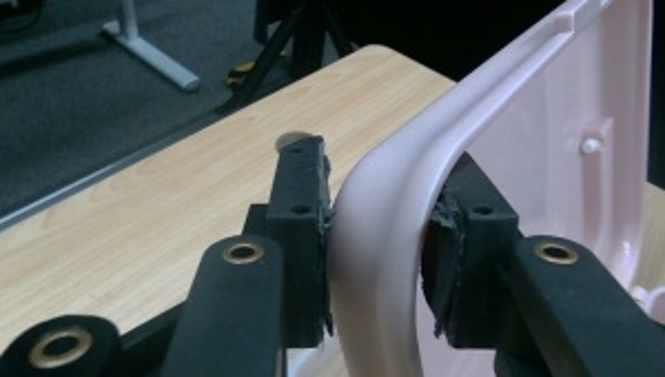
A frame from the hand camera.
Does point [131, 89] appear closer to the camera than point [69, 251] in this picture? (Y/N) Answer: N
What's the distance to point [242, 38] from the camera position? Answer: 74.2 inches
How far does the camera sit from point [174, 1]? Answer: 80.1 inches
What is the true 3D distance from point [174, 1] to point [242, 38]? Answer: 16.2 inches
